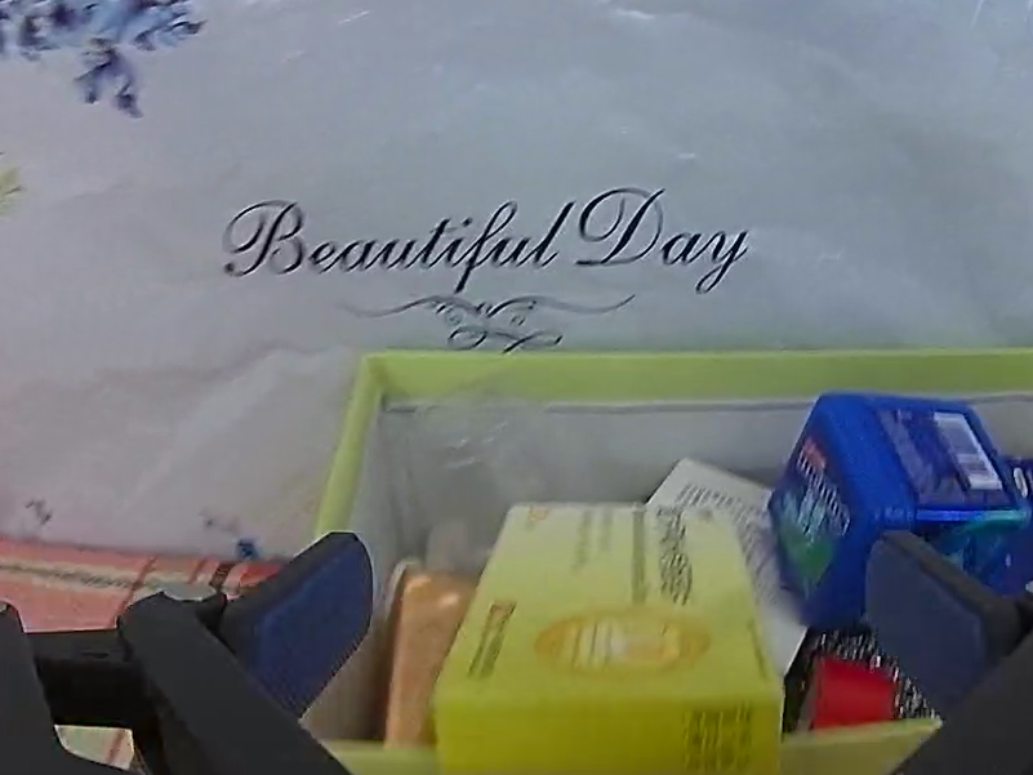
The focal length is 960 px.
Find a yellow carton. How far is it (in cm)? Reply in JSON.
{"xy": [605, 653], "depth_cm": 18.1}
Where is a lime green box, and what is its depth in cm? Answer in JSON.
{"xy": [448, 437], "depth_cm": 32.7}
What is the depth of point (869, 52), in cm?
28.8
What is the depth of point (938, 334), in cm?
33.3
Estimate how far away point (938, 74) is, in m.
0.292
